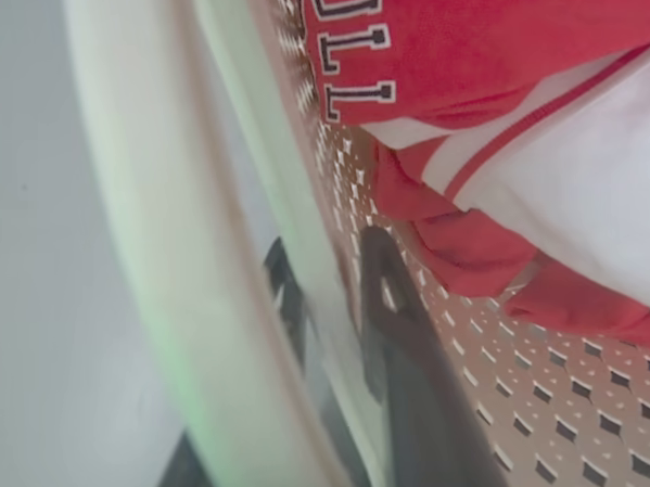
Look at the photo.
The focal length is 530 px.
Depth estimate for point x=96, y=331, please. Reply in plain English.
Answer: Point x=96, y=331 is at a depth of 17.8 inches.
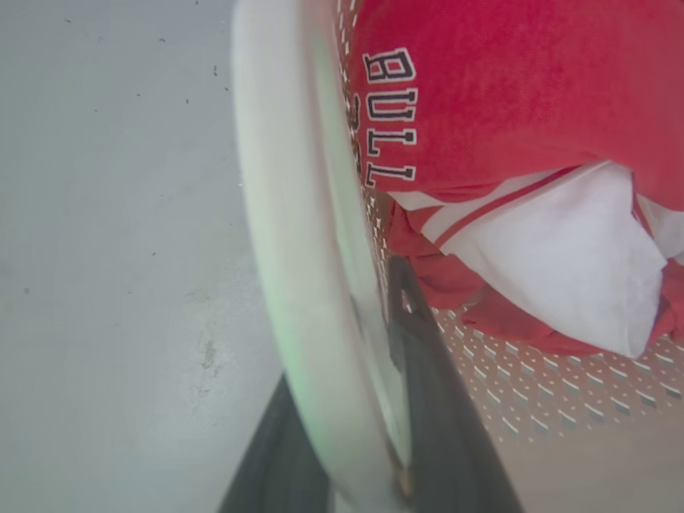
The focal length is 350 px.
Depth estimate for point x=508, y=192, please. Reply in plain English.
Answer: Point x=508, y=192 is at a depth of 5.1 inches.
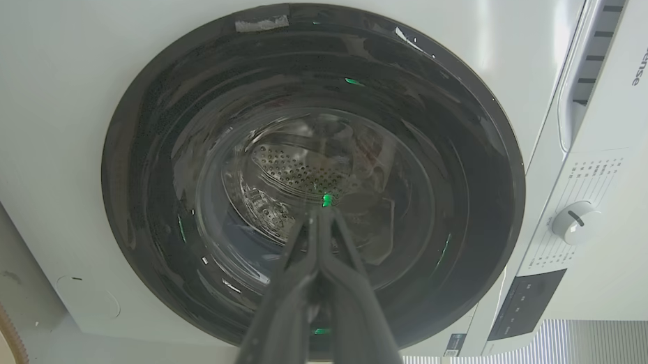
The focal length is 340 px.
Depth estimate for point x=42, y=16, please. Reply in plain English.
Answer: Point x=42, y=16 is at a depth of 13.8 inches.
